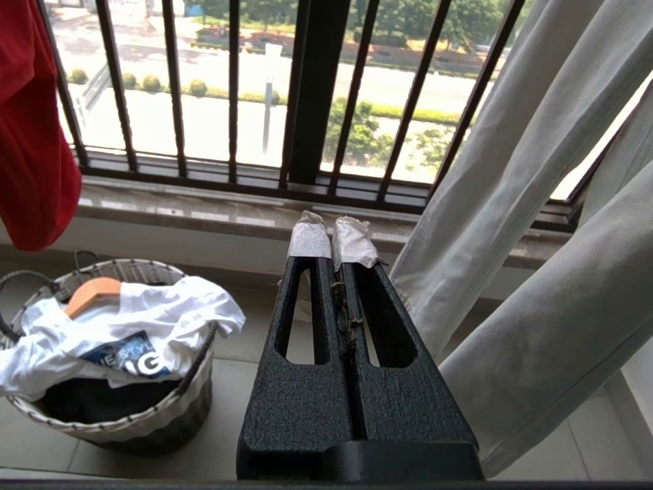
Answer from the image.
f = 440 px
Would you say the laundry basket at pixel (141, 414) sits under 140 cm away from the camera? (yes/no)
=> Yes.
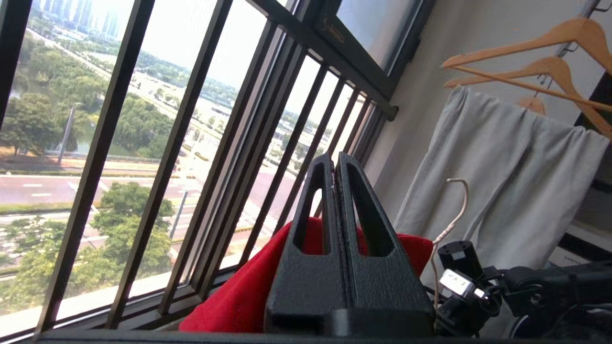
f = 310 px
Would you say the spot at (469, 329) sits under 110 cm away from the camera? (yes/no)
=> Yes.
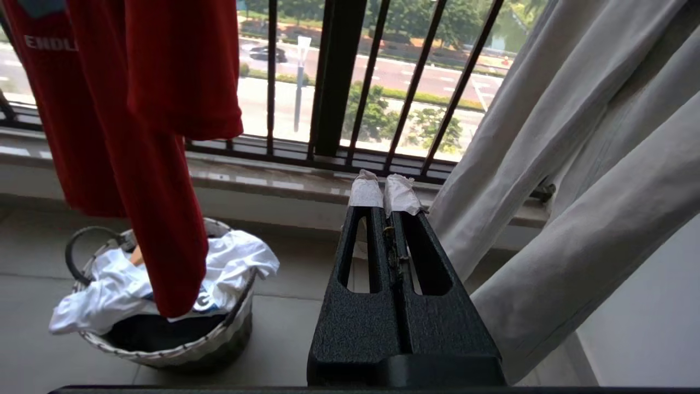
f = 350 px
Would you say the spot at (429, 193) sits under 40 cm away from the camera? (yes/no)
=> No.
